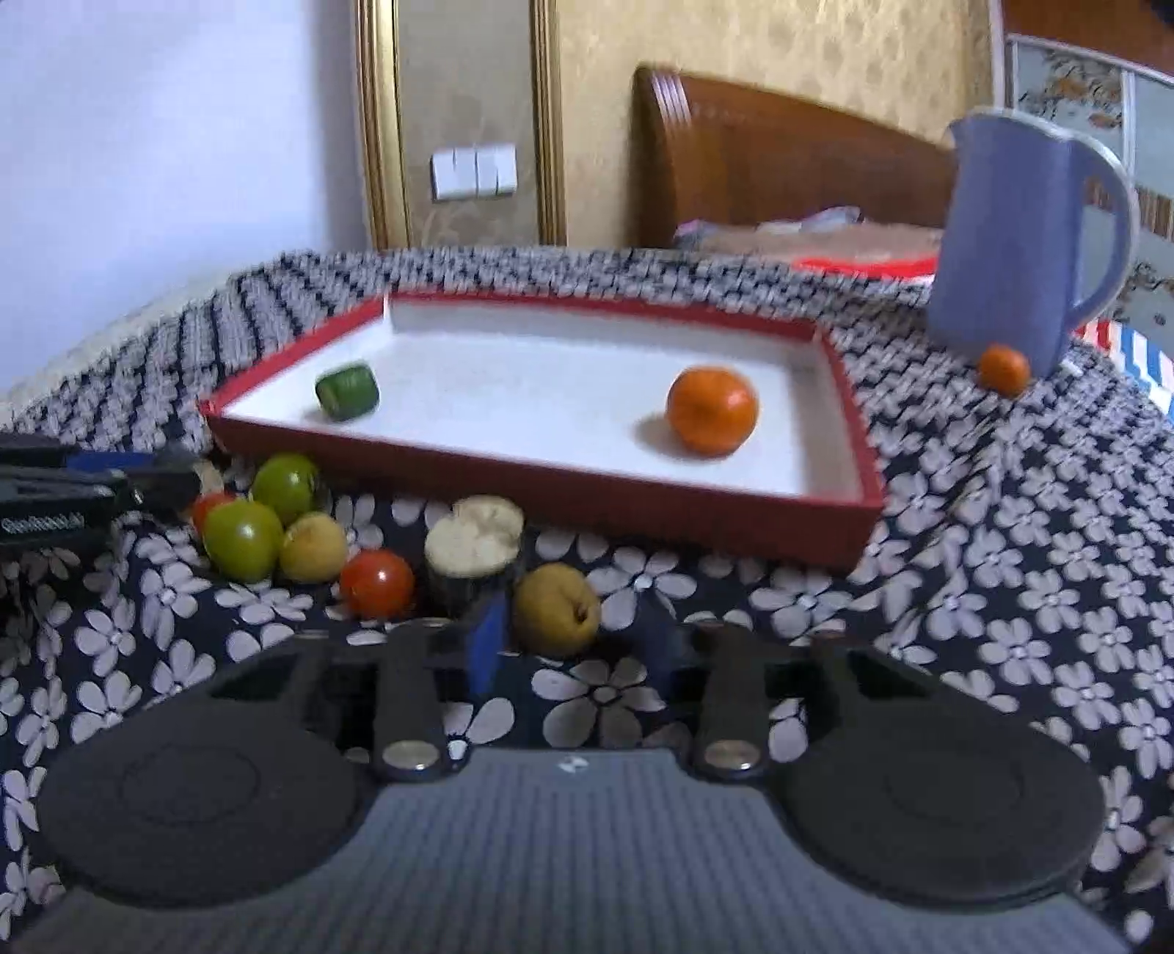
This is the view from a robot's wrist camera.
Query: If a cloth is pulled across the picture starting from the right edge, which gets covered first: the blue jug or the yellowish-brown round fruit near (x=556, y=604)?
Result: the blue jug
Query: Which would a lidar pulse from the camera bounce back from later: the yellowish-brown round fruit near (x=556, y=604) or the blue jug?
Result: the blue jug
Query: Drawing a vertical divider line midway between the yellowish-brown round fruit near (x=556, y=604) and the blue jug, which side of it is the blue jug on, left or right?
Result: right
Query: Suppose the yellowish-brown round fruit near (x=556, y=604) and the small orange near (x=711, y=409) were aligned directly in front of the lens, one behind the other. Which would be hidden, the small orange near (x=711, y=409) or the yellowish-brown round fruit near (x=556, y=604)?
Result: the small orange
